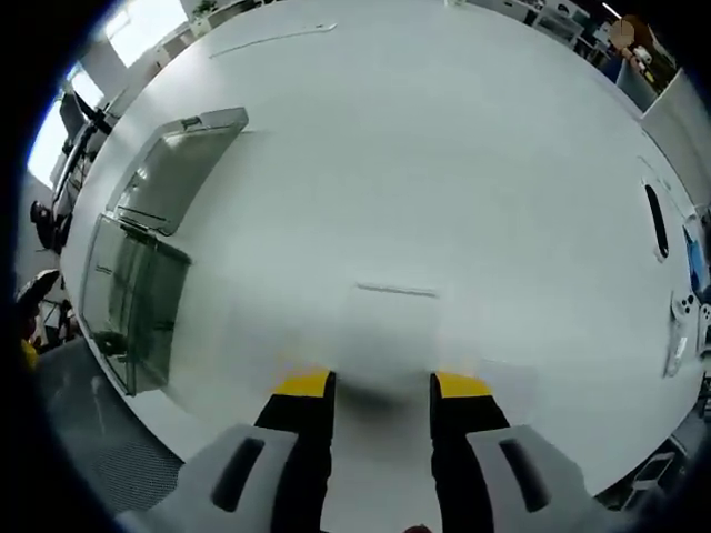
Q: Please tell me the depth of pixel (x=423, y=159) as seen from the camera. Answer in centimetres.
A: 15.0 cm
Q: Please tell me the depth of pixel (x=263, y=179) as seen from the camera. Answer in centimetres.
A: 15.0 cm
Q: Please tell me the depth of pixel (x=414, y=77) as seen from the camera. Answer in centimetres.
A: 17.5 cm
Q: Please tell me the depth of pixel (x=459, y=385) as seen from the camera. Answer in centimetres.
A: 8.6 cm
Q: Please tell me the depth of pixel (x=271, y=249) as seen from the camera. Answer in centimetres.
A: 13.8 cm
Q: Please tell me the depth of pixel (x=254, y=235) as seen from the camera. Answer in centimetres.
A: 14.1 cm
